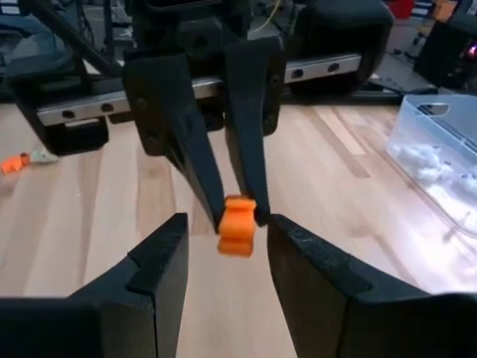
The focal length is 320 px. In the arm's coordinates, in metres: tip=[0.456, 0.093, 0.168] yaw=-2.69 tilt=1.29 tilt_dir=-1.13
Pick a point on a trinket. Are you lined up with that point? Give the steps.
Trinket: pixel (236, 224)
Going straight down, the gripper lands at: (235, 233)
Gap right in the picture ≈ 0.000 m
Gap up in the picture ≈ 0.003 m
Picture right, in the arm's axes = (cos(yaw), sin(yaw)) = (cos(-2.69), sin(-2.69)) = (-0.900, -0.436)
Picture up, in the arm's axes = (-sin(yaw), cos(yaw)) = (0.436, -0.900)
Move = gap right · picture right + gap up · picture up = 0.000 · (-0.900, -0.436) + 0.003 · (0.436, -0.900) = (0.001, -0.003) m
Goal = tip + move = (0.456, 0.093) + (0.001, -0.003) = (0.457, 0.090) m
Distance to move = √(0.001² + (-0.003)²) = 0.003 m
Lined up (within 0.02 m)? 0.003 < 0.02, so yes
